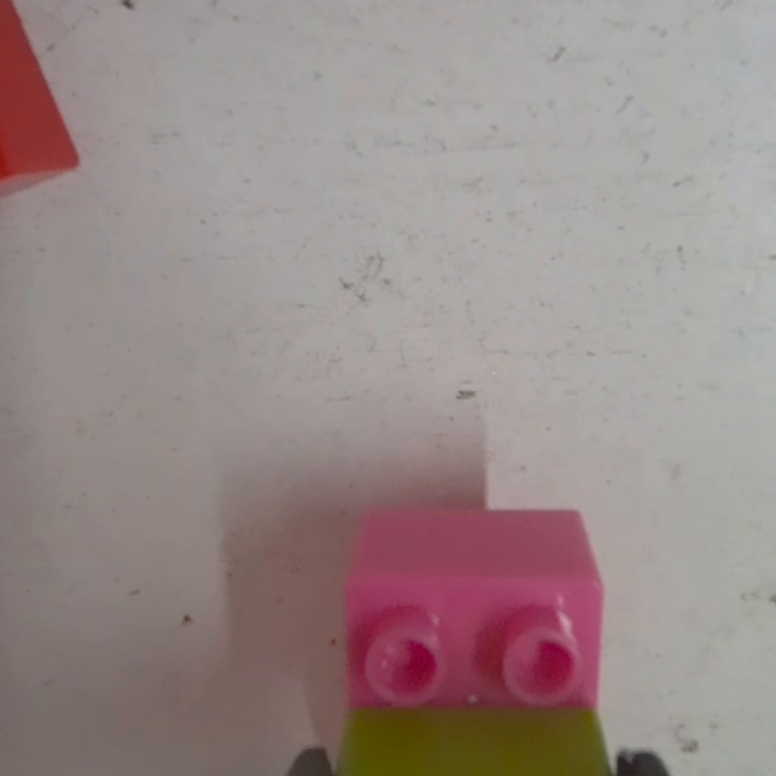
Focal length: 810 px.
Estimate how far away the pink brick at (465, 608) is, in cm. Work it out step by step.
True span ~ 3.0 cm
Endpoints: (346, 608), (601, 608)
Apparent span = 601 - 346 = 255 px
Depth = focal length * true span / apparent span = 810 * 3.0 / 255 = 9.5 cm
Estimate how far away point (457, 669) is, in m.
0.10
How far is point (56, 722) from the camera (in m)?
0.14
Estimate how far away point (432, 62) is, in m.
0.12
